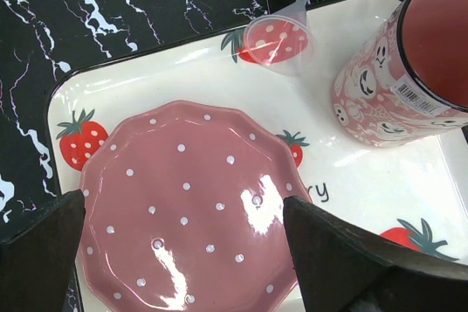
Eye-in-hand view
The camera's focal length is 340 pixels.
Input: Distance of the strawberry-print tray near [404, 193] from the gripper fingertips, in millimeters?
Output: Looks like 228 mm.
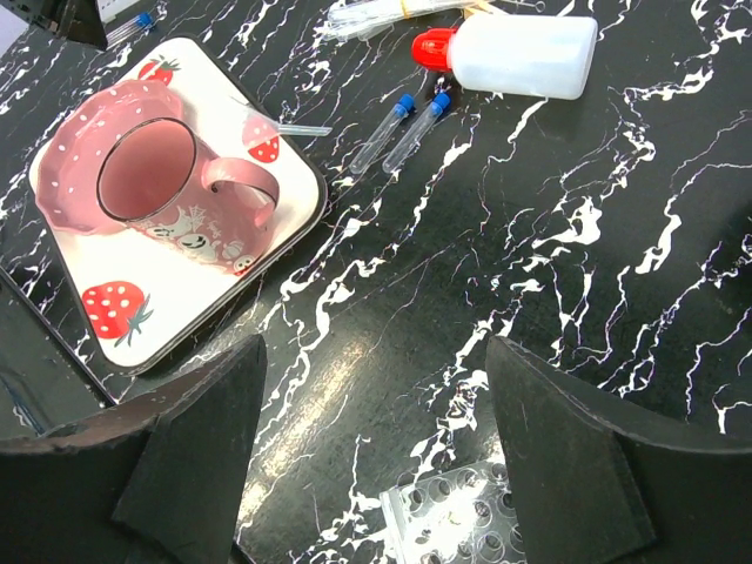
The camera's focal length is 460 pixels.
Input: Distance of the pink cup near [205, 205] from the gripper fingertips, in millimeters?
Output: Looks like 237 mm.
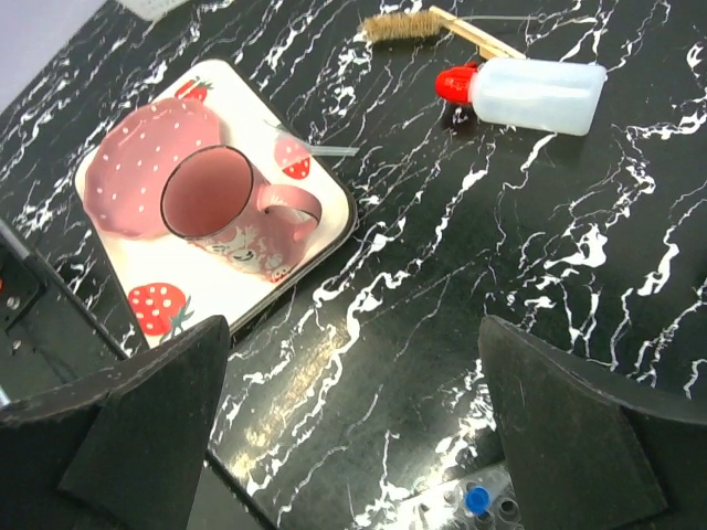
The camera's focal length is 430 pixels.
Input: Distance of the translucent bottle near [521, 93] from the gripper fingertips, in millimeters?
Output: Looks like 331 mm.
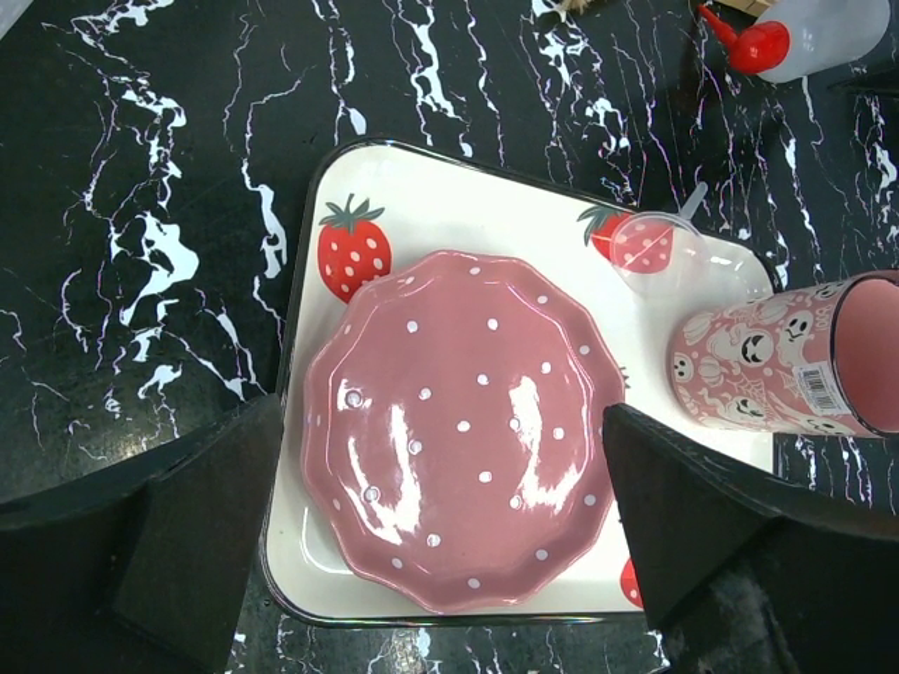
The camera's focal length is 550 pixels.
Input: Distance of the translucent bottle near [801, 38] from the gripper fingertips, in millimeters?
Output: Looks like 447 mm.
